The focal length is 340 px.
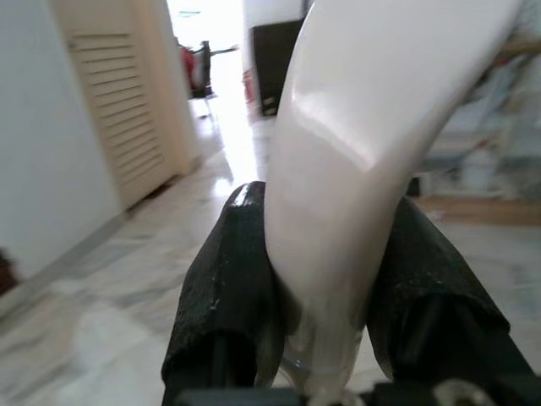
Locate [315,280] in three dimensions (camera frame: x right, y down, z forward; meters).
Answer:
(0.008, 0.015, 0.061)

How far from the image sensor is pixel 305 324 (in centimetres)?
6.7

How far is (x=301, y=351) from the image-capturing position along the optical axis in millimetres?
73

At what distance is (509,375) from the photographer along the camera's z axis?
0.234 feet

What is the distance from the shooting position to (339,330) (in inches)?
2.66

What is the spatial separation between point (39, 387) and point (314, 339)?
1092mm

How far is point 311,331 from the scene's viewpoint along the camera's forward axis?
0.223ft

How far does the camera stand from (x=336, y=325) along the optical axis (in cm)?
6.6

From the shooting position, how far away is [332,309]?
0.210 ft

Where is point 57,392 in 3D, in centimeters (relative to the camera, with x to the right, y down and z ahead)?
(-53.5, 48.3, 84.8)

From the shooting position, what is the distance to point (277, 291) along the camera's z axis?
2.47 inches

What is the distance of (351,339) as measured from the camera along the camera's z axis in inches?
2.92

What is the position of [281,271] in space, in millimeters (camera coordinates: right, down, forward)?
(2, 13, 61)
